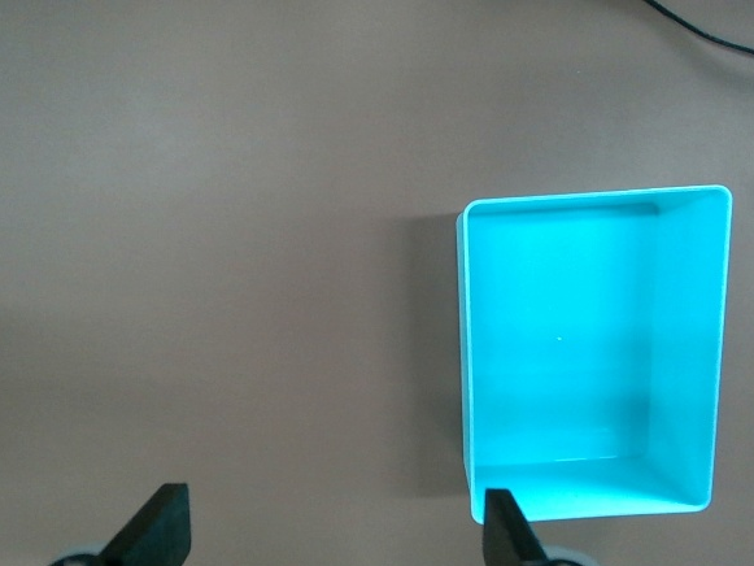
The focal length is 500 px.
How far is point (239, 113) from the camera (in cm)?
52.7
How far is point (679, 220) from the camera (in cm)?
52.0
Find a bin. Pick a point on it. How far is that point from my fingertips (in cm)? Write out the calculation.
Where the fingertips would meet: at (341, 496), depth ≈ 16.4 cm
Bin: at (591, 352), depth ≈ 57.5 cm
Ahead = object depth - fingertip depth = 57.5 - 16.4 = 41.1 cm
Right of the fingertips ≈ 26.0 cm
Down from the fingertips ≈ -1.5 cm
Total distance = √(ahead² + right² + down²) = √(41.1² + 26.0² + (-1.5)²) = 48.7 cm
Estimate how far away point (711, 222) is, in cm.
47.5
